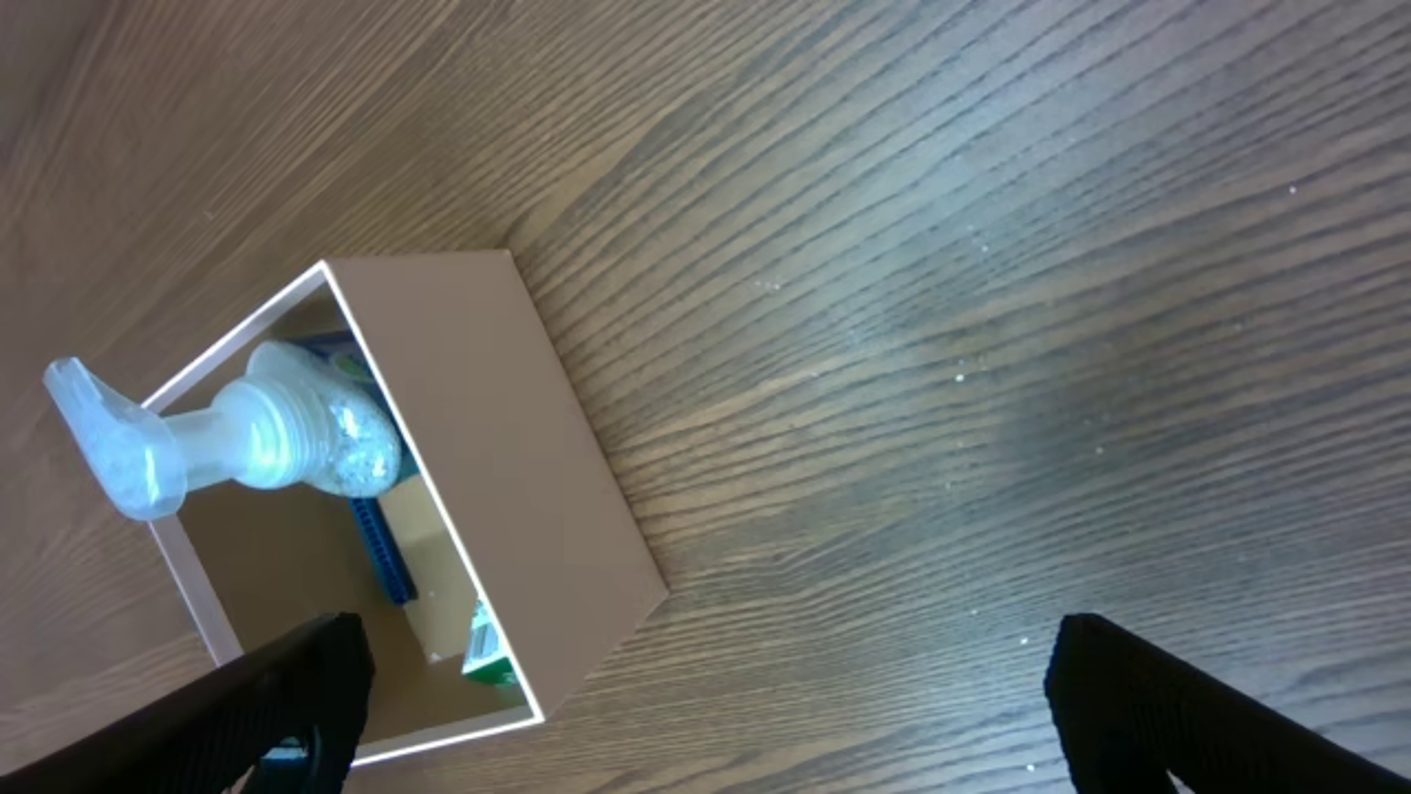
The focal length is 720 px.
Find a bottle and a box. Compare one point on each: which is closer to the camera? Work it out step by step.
Bottle: at (292, 428), depth: about 25.5 cm
Box: at (261, 548), depth: about 37.8 cm
Compare the depths: 25.5 < 37.8
Closer: bottle
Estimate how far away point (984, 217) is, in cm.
25.9
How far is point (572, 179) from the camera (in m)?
0.327
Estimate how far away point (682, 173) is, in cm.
30.4
